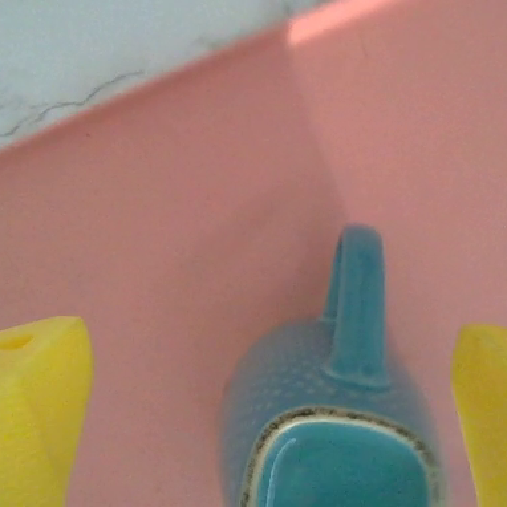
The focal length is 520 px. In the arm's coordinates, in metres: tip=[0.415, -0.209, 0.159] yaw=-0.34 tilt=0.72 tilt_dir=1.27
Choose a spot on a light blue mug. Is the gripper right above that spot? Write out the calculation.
Light blue mug: at (327, 426)
Going straight down, the gripper lands at: (286, 315)
Offset right in the picture: about 0.012 m
Offset up in the picture: about -0.023 m
Picture right, in the arm's axes = (cos(yaw), sin(yaw)) = (cos(-0.34), sin(-0.34)) = (0.943, -0.333)
Picture up, in the arm's axes = (-sin(yaw), cos(yaw)) = (0.333, 0.943)
Move = offset right * picture right + offset up * picture up = 0.012 * (0.943, -0.333) + (-0.023) * (0.333, 0.943) = (0.004, -0.026) m
Target = tip + move = (0.415, -0.209) + (0.004, -0.026) = (0.419, -0.235) m
Length of the move = sqrt(0.004^2 + (-0.026)^2) = 0.026 m
Lined up (within 0.02 m)? 0.026 >= 0.02, so no
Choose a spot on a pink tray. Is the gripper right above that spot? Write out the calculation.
Pink tray: at (462, 108)
Going straight down, the gripper lands at: (286, 315)
Offset right in the picture: about 0.084 m
Offset up in the picture: about 0.098 m
Picture right, in the arm's axes = (cos(yaw), sin(yaw)) = (cos(-0.34), sin(-0.34)) = (0.943, -0.333)
Picture up, in the arm's axes = (-sin(yaw), cos(yaw)) = (0.333, 0.943)
Move = offset right * picture right + offset up * picture up = 0.084 * (0.943, -0.333) + 0.098 * (0.333, 0.943) = (0.112, 0.064) m
Target = tip + move = (0.415, -0.209) + (0.112, 0.064) = (0.527, -0.145) m
Length of the move = sqrt(0.112^2 + 0.064^2) = 0.129 m
Lined up (within 0.02 m)? 0.129 >= 0.02, so no
